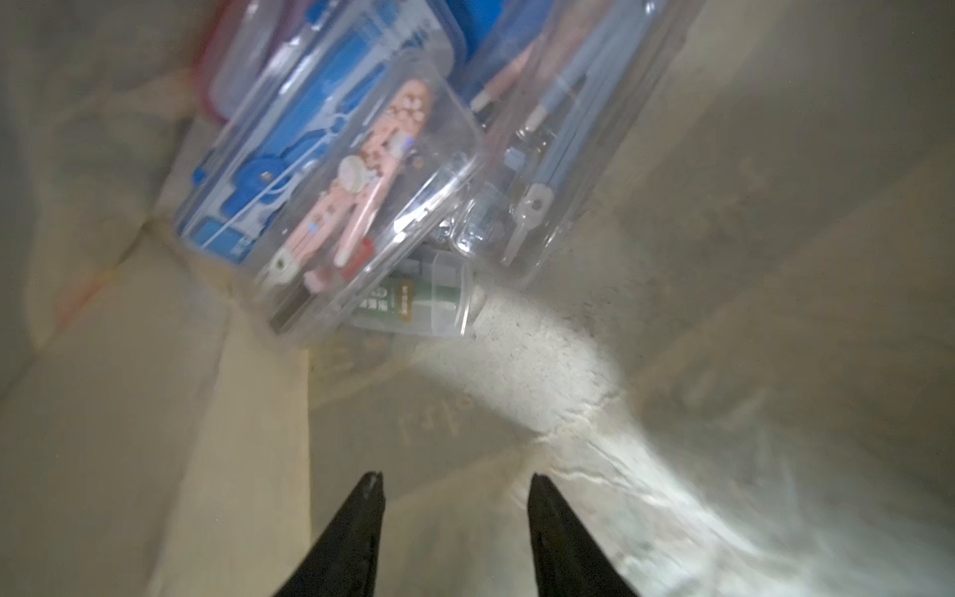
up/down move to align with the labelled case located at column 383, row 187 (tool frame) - up: 6 centimeters
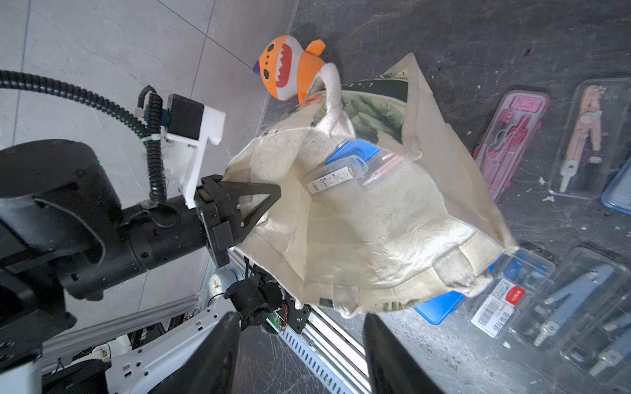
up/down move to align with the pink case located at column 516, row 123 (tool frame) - up: 3 centimeters
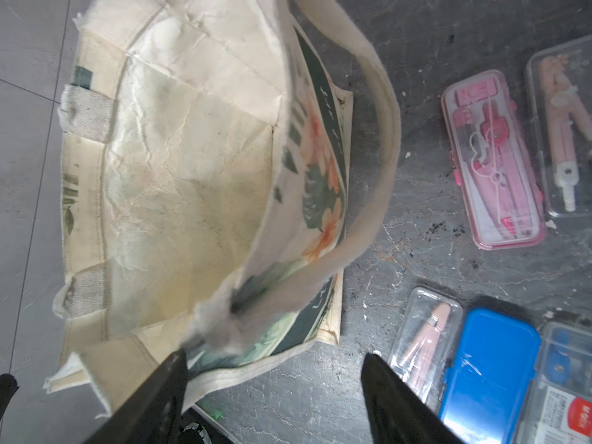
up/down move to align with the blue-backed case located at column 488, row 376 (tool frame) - down: 13 centimeters
